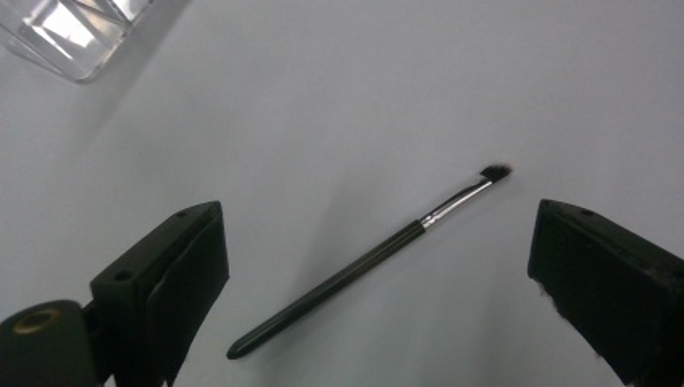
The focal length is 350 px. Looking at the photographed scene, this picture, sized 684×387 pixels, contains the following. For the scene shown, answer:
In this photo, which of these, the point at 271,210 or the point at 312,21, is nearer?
the point at 271,210

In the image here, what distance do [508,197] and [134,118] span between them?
19.5cm

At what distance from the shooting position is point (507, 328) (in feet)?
0.51

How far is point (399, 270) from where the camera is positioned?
0.530ft

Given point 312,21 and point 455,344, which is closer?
point 455,344

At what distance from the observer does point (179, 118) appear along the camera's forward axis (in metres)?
0.18

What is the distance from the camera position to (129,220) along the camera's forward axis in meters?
0.17

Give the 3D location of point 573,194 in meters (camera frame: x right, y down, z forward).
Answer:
(0.115, 0.001, 0.172)

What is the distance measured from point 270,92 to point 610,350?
170 mm

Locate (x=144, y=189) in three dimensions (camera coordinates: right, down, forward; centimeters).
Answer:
(-9.7, -0.2, 17.1)

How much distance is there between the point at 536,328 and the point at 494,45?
0.485 feet

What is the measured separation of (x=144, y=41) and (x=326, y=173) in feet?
0.42

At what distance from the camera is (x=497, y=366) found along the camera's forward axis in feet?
0.50

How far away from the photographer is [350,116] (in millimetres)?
182

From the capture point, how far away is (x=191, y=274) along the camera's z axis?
2.97 inches

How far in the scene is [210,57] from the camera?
0.19 metres

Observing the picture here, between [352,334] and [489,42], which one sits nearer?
[352,334]

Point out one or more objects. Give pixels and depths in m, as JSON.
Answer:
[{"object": "brush", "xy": [371, 258], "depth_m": 0.161}]
